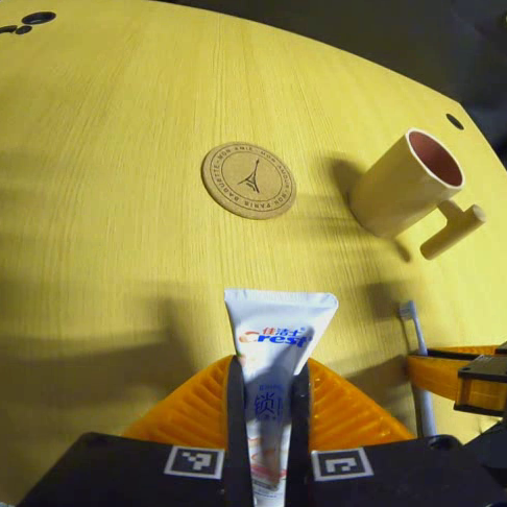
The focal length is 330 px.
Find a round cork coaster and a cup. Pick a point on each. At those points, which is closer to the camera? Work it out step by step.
Round cork coaster: pixel (244, 173), depth ≈ 31.8 cm
Cup: pixel (406, 186), depth ≈ 28.0 cm
Depths: 28.0 < 31.8
Closer to the camera: cup
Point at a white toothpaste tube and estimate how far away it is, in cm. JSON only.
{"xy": [281, 319], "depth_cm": 12.0}
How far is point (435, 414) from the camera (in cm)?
24.4
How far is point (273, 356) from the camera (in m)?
0.122
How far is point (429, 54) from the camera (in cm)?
59.1
